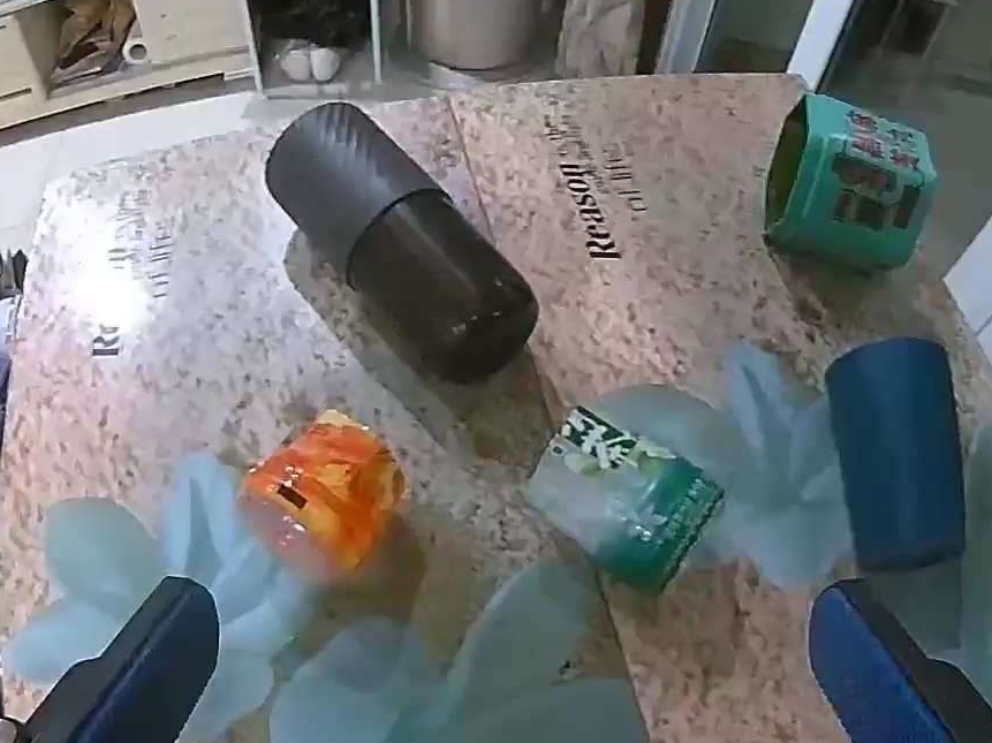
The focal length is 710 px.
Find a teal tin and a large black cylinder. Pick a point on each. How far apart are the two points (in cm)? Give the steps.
Teal tin: at (852, 189), depth ≈ 38.6 cm
Large black cylinder: at (402, 241), depth ≈ 34.8 cm
Difference in the image plane ≈ 26.4 cm
Depth difference = 38.6 - 34.8 = 3.8 cm
Total distance = √(difference in the image plane² + depth difference²) = √(26.4² + 3.8²) = 26.7 cm
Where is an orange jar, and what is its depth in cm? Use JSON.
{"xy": [322, 500], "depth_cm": 28.1}
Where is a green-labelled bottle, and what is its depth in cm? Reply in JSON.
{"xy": [627, 500], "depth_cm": 29.6}
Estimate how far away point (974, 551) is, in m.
0.36
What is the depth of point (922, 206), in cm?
38.2
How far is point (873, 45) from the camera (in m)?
1.76
